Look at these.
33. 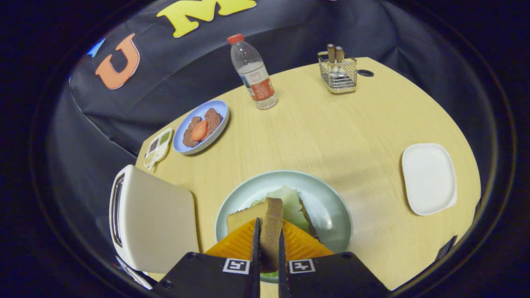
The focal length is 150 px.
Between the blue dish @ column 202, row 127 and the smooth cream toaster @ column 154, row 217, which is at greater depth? the blue dish
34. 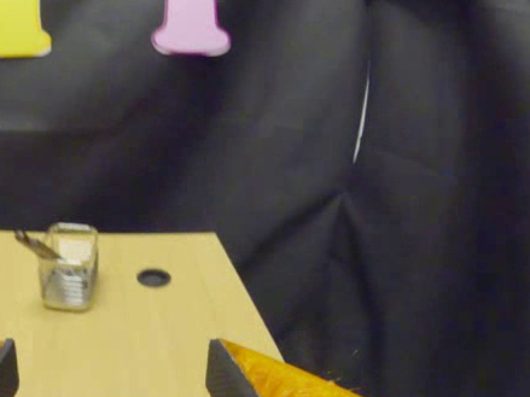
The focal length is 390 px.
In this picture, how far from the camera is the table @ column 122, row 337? 16.9 in
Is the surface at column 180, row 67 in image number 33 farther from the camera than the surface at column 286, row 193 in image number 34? no
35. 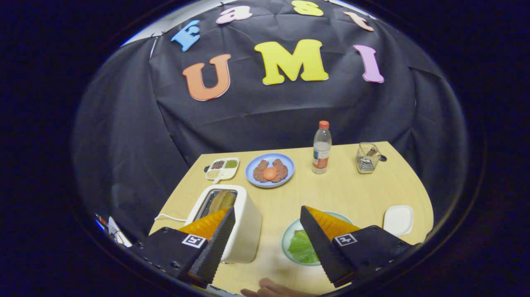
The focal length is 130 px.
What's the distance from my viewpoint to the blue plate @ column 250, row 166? 23.0 in
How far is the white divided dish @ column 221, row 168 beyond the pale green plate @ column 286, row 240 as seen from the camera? 13.1 in
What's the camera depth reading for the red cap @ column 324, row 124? 15.2 in
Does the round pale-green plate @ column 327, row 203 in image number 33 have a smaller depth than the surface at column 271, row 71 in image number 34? yes
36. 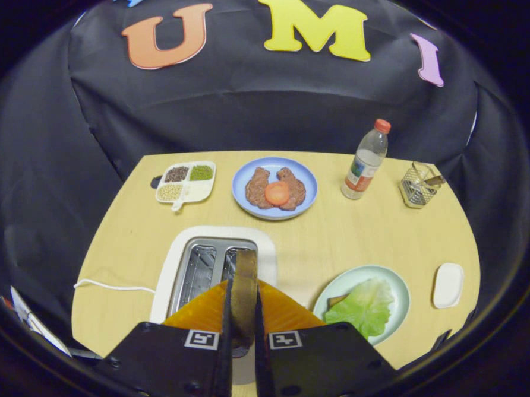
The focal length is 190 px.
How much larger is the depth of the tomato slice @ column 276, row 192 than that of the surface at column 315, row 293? 5.3 in
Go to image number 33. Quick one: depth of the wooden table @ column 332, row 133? 10.5 in
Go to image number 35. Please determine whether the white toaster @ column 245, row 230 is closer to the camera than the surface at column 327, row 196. yes
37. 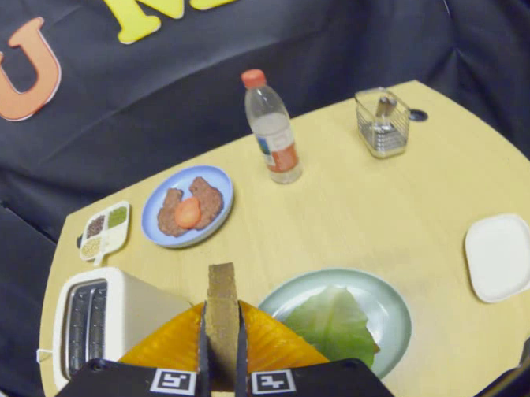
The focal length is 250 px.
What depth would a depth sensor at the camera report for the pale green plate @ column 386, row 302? 10.2 in
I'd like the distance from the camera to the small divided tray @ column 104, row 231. 19.5 in
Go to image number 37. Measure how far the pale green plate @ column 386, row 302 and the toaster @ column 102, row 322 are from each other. 12.5 in
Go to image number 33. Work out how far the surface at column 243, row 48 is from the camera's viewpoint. 9.1 in
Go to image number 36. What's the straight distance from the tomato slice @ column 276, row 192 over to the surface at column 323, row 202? 4.6 in
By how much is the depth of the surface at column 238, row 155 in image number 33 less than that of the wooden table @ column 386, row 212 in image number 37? 2.0 in
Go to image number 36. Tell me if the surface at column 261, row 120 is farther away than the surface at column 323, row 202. yes
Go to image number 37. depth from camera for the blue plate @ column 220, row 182 19.6 in
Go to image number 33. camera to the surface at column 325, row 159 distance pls 9.5 in
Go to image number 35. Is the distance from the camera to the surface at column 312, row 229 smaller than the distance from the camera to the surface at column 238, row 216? yes
